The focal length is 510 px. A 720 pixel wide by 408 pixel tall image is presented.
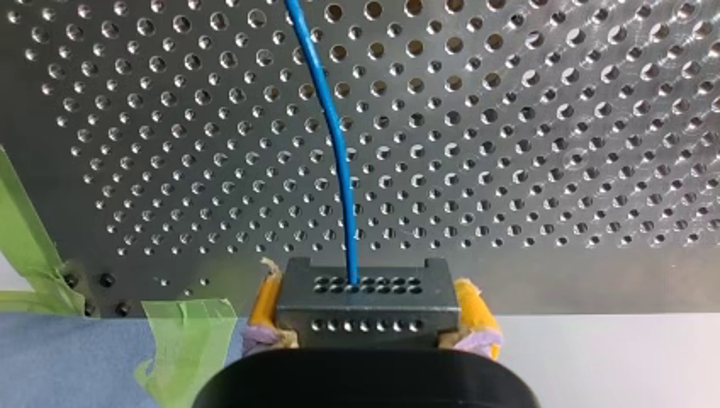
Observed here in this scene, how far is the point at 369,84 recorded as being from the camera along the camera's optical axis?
27.9 centimetres

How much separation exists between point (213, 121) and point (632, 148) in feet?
0.792

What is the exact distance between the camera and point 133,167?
0.322 metres

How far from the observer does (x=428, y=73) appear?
0.274 meters

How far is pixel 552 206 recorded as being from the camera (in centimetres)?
31.9

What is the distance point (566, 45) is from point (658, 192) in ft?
0.372

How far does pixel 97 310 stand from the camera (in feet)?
1.312

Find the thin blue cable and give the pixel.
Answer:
(338,145)

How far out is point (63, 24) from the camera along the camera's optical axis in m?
0.272

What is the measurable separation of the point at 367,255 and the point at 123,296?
0.194 meters

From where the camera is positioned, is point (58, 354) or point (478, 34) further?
point (58, 354)

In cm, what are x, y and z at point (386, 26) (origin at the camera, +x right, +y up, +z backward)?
(1.2, 9.8, -26.1)

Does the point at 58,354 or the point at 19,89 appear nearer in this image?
the point at 19,89

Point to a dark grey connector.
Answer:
[364, 306]

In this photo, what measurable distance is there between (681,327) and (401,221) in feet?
0.729

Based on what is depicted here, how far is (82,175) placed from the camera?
0.329 meters

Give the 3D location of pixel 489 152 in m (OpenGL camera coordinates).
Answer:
(0.075, 0.039, -0.300)

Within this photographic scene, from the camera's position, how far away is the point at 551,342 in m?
0.391

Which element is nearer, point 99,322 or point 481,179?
point 481,179
